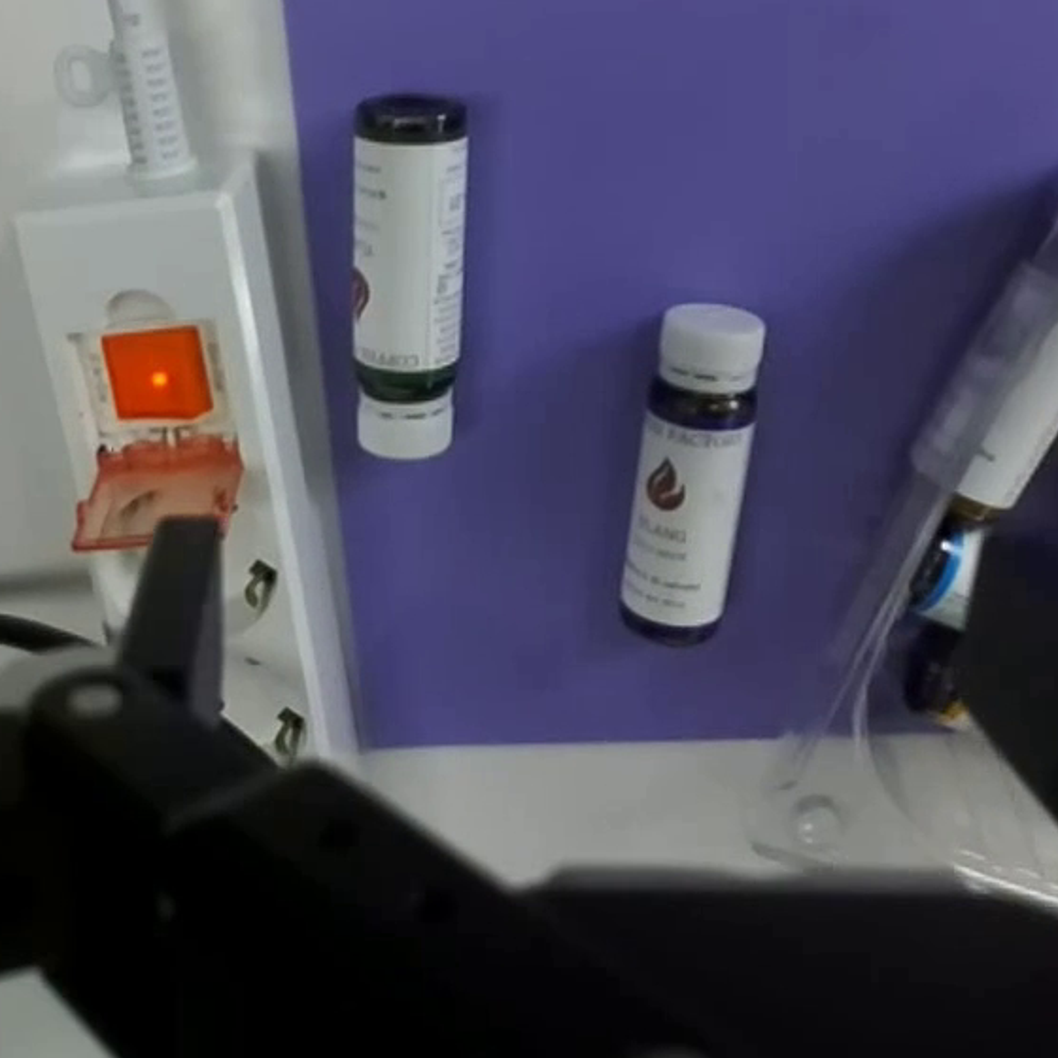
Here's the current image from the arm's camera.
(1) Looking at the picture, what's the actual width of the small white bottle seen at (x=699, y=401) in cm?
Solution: 2.4
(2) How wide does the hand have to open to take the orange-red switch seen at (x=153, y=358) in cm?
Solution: 2.1
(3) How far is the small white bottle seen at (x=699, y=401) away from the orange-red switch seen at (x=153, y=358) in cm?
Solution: 11.9
